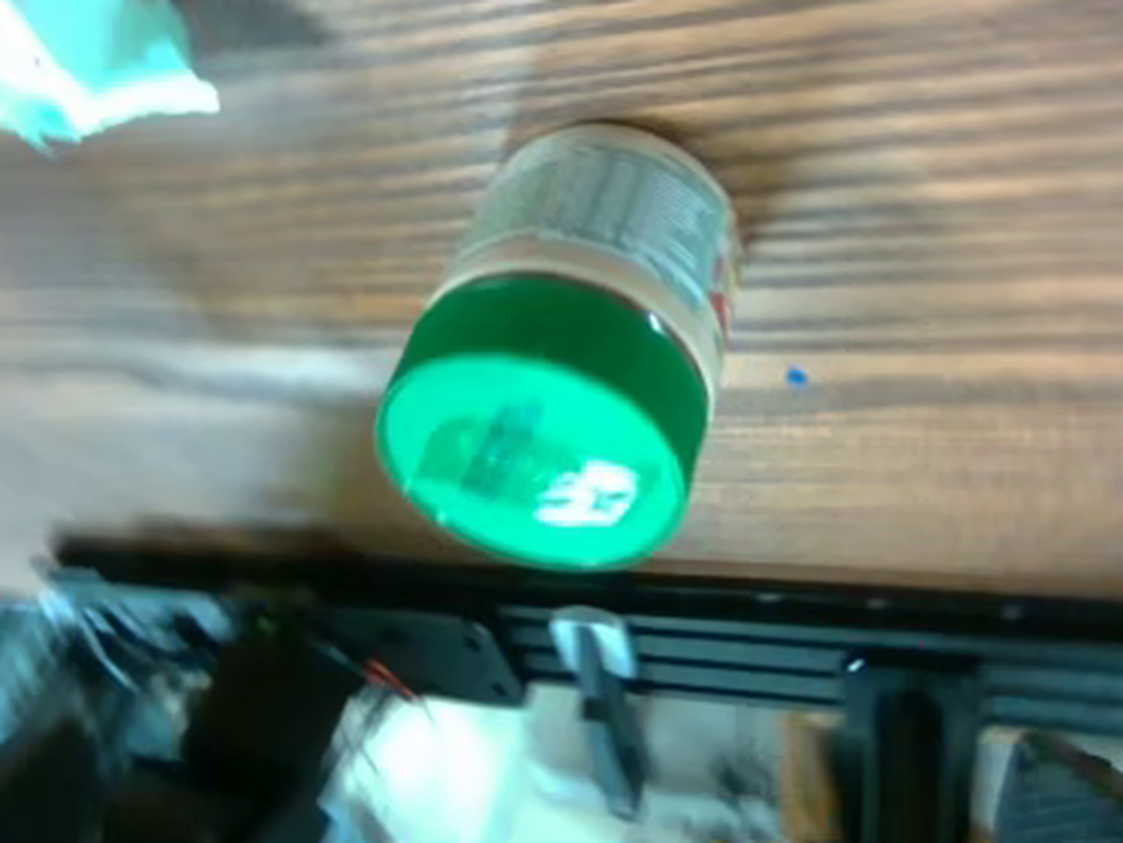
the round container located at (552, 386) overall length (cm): 9.8
